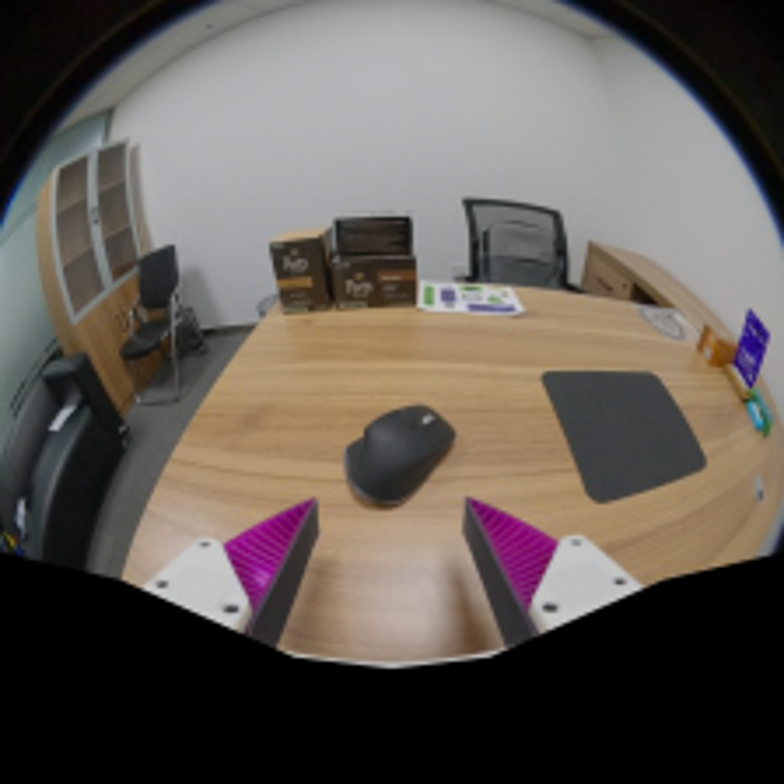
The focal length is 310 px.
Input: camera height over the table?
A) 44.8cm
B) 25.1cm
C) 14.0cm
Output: B) 25.1cm
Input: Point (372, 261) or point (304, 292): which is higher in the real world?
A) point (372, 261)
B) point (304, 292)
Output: A) point (372, 261)
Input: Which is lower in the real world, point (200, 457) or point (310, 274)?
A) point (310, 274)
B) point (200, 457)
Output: B) point (200, 457)
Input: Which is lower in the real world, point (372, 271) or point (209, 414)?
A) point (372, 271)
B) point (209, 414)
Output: B) point (209, 414)
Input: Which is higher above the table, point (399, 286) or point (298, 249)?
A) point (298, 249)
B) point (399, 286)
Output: A) point (298, 249)
